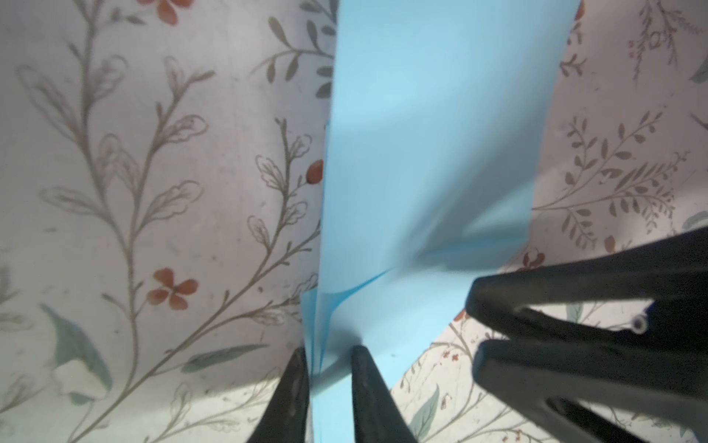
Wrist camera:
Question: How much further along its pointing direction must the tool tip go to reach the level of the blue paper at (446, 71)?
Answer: 1.1 inches

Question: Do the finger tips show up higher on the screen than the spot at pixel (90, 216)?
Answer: No

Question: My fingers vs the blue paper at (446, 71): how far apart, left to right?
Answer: Right: 1.5 inches

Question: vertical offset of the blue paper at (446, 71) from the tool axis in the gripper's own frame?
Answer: Up: 3.6 inches

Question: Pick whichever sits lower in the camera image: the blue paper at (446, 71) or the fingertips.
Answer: The fingertips

